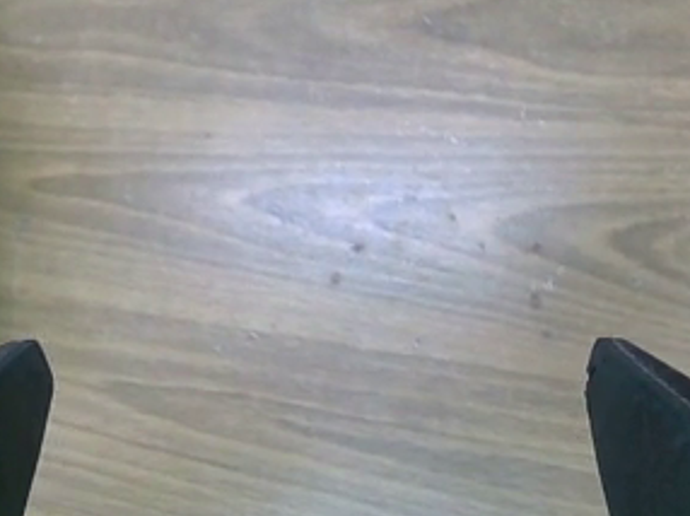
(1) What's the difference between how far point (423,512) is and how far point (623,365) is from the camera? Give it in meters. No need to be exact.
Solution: The gap is 0.17 m.
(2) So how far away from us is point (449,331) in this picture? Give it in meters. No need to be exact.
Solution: I'd estimate 0.30 m.
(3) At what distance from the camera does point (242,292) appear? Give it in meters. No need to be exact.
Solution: Somewhere near 0.33 m.
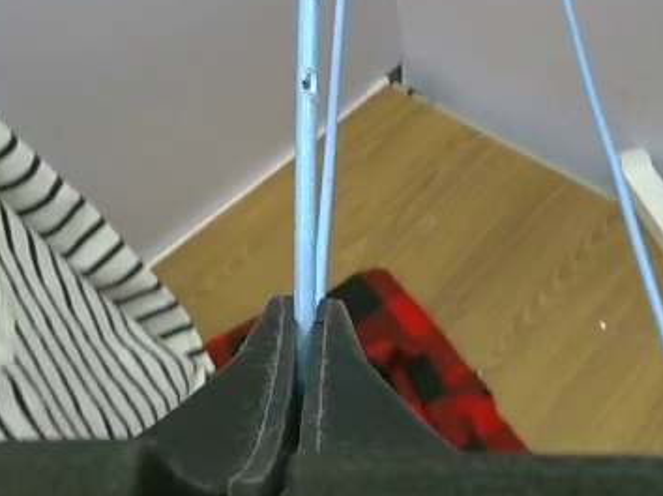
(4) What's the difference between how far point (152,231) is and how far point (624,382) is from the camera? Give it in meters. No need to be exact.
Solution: The gap is 0.13 m.
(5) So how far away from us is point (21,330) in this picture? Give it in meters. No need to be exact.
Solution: I'd estimate 0.32 m.
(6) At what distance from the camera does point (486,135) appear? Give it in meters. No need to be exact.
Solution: Somewhere near 0.74 m.
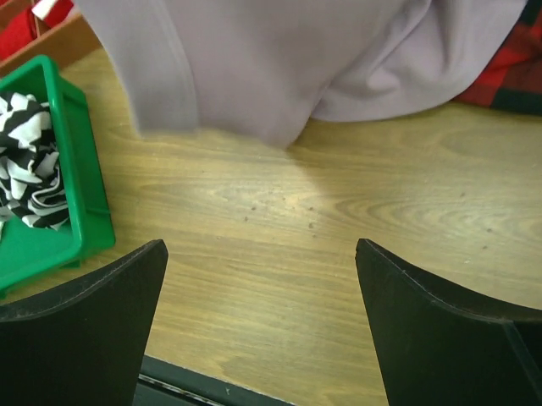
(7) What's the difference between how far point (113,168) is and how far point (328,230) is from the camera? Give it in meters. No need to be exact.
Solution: The gap is 0.09 m.
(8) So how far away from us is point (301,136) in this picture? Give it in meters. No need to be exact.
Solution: I'd estimate 0.34 m.
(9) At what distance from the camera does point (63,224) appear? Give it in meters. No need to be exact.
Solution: Somewhere near 0.41 m.
